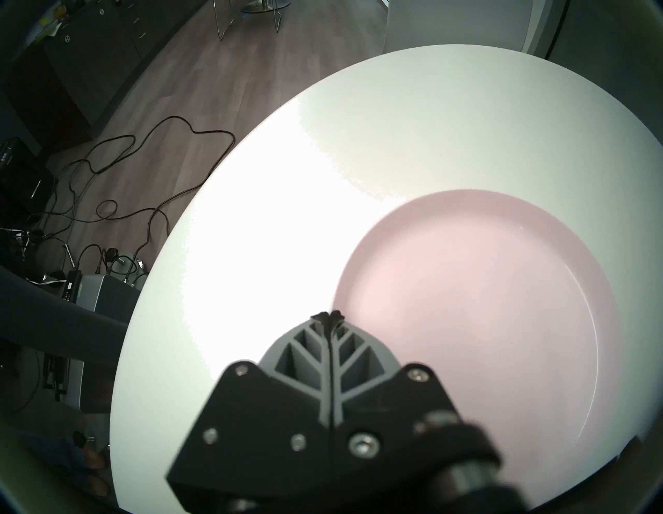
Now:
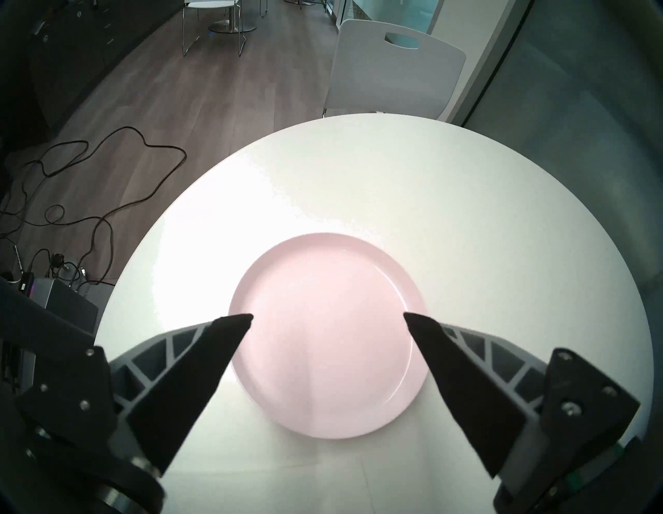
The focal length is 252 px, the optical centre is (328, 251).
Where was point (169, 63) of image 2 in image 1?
[206, 49]
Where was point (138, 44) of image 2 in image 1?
[172, 36]
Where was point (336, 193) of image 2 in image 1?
[447, 135]
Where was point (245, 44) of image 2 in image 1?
[281, 20]
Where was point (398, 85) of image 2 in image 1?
[464, 31]
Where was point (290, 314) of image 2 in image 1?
[414, 326]
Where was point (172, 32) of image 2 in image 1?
[204, 20]
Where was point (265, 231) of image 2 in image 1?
[354, 195]
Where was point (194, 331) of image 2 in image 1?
on the gripper
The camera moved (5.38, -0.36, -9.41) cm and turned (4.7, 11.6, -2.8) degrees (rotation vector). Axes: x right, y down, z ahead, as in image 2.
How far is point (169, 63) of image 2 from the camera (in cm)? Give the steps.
Same point in image 1: (206, 49)
Lens distortion: too large to triangulate
Depth ≈ 197.3 cm
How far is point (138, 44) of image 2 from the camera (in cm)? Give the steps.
Same point in image 1: (172, 36)
Lens distortion: too large to triangulate
Depth ≈ 214.8 cm
